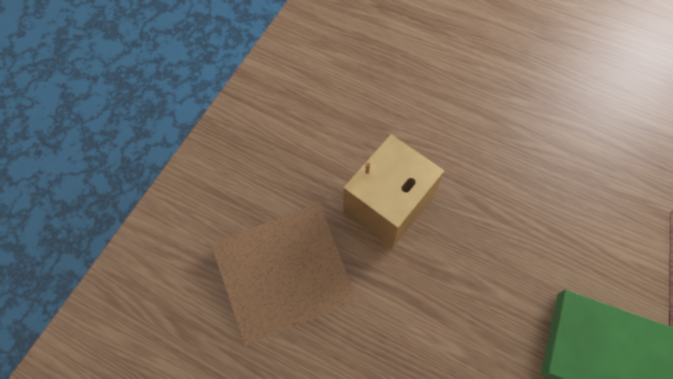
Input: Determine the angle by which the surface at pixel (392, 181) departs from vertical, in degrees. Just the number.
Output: 90
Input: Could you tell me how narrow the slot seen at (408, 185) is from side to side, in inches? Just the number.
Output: 0.3
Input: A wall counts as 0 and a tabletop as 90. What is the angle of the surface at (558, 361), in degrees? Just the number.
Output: 90
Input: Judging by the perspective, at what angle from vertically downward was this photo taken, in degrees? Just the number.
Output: 24
